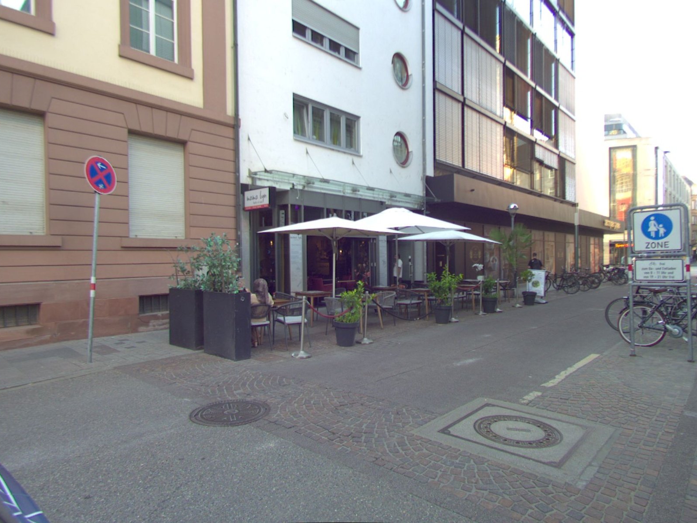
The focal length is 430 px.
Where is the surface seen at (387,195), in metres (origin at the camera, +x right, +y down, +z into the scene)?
(1.36, -2.27, 15.33)

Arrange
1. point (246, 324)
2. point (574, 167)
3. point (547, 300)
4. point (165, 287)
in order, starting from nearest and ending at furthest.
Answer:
point (246, 324) < point (165, 287) < point (547, 300) < point (574, 167)

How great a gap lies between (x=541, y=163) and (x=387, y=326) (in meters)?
21.9

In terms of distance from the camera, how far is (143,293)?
29.3ft

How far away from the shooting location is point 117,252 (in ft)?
28.3

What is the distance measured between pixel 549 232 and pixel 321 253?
1591 cm

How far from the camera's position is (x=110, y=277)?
852 cm

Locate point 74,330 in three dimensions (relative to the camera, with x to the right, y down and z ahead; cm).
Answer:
(-510, 125, 802)

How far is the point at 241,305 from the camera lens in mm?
6581

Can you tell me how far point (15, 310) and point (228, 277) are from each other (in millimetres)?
4085

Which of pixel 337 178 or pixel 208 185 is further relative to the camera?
pixel 337 178

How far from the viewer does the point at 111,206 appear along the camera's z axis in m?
8.53

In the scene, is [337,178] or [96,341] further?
[337,178]

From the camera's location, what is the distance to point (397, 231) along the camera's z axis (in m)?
11.6

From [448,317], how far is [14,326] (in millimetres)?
8647

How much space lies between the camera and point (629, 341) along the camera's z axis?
7.29 meters

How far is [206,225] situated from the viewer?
10.1 meters

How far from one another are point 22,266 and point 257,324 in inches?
168

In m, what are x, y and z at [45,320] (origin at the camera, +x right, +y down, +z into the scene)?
(-5.40, 1.01, 7.68)

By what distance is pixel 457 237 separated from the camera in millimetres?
12537

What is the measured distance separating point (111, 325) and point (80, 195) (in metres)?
2.48

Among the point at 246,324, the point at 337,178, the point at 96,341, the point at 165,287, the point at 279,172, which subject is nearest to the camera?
the point at 246,324
